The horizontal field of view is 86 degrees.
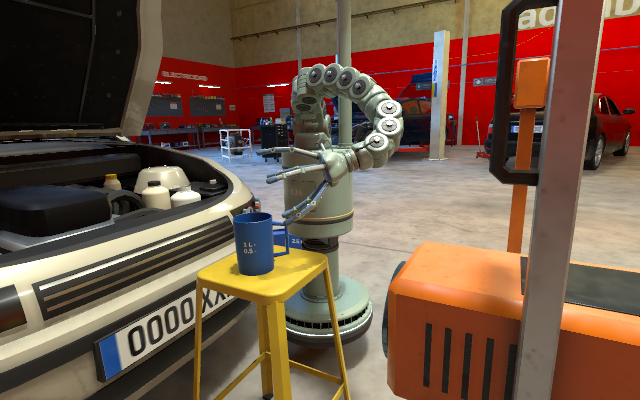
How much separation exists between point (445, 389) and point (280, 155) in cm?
846.0

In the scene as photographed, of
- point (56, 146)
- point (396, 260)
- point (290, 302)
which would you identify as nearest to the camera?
point (290, 302)

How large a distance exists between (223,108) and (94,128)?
14707mm

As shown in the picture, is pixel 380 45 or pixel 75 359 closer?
pixel 75 359

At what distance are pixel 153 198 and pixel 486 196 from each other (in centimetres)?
404.6

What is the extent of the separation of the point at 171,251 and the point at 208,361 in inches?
27.75

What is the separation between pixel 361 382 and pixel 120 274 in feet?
3.230

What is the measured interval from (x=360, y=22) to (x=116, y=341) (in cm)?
1408.2

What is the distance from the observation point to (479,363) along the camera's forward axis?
0.533 m

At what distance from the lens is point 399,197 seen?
14.878 ft

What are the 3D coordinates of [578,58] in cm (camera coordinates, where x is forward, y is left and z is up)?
(36.0, -27.0, 14.8)

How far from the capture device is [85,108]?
1.762 m

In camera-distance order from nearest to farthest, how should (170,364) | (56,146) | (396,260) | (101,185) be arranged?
(170,364)
(56,146)
(101,185)
(396,260)

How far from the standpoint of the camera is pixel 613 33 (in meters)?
9.634

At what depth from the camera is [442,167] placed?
7054mm

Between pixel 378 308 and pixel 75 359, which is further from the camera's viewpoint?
pixel 378 308

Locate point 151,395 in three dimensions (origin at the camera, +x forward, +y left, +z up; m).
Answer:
(1.345, 0.658, -0.764)

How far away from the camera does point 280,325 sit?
2.577 ft

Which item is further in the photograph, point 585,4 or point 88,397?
point 88,397

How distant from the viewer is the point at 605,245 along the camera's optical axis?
2.695 metres

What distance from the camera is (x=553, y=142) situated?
386 mm

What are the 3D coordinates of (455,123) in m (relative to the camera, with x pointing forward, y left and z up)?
(11.849, -4.663, 2.633)

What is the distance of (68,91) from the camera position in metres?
1.645
